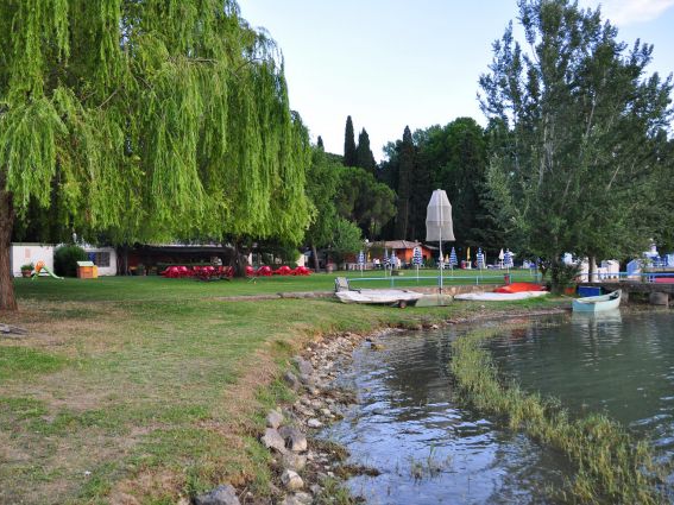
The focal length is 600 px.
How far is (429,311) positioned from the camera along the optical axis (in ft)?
83.9

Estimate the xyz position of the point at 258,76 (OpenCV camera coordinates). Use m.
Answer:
(-1.75, -3.92, 13.36)

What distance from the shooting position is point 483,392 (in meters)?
10.9

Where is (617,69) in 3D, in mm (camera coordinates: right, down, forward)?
(15663, -10220, 32962)

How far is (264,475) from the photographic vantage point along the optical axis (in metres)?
6.04

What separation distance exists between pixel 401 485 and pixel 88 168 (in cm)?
785

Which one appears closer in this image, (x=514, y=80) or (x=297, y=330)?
(x=297, y=330)

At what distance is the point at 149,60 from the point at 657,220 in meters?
35.1

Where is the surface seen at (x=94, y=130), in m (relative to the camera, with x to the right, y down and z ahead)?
(-4.35, -2.20, 10.83)

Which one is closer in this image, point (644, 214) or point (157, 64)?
point (157, 64)

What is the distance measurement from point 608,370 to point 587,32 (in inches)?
1005

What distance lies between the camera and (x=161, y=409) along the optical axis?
7.21 m

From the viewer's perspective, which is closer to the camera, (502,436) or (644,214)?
(502,436)

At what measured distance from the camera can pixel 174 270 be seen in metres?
45.0

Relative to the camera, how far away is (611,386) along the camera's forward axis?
38.7ft

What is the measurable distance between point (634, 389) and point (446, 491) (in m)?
6.83

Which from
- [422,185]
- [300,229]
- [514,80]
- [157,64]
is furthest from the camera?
[422,185]

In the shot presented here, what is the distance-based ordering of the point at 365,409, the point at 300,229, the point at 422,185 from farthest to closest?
the point at 422,185 > the point at 300,229 > the point at 365,409

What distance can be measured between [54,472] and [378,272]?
49.6 m

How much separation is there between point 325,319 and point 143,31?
1074cm

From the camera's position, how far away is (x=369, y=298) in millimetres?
25661

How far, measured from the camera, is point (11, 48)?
10.7m

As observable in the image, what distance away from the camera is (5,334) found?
11.7 meters
